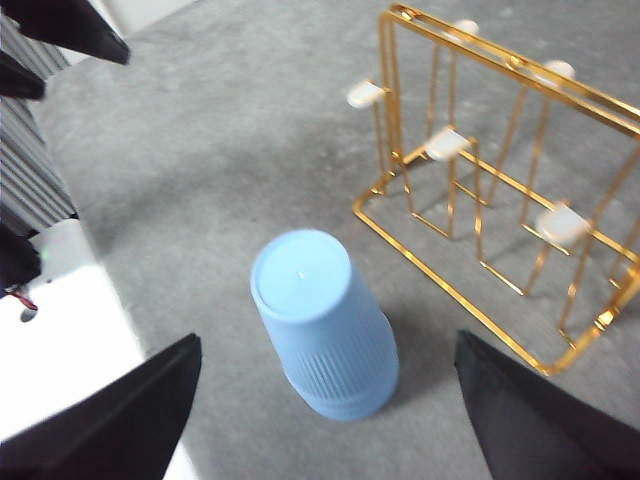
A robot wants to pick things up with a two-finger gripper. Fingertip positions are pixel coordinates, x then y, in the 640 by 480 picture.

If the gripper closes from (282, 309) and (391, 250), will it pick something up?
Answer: No

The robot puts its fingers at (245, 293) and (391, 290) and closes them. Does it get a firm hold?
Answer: Yes

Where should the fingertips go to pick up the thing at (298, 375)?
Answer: [[254, 343], [383, 282]]

